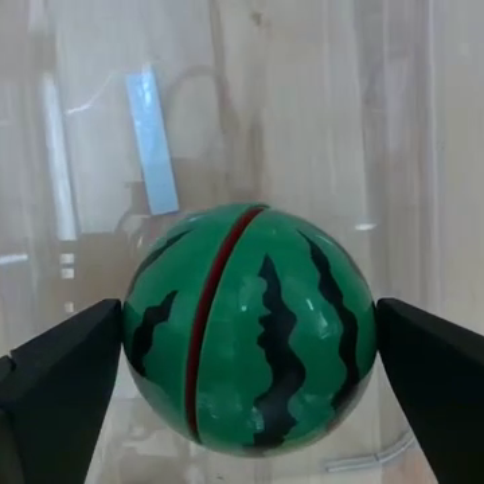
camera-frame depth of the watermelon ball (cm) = 8.6
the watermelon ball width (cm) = 5.6
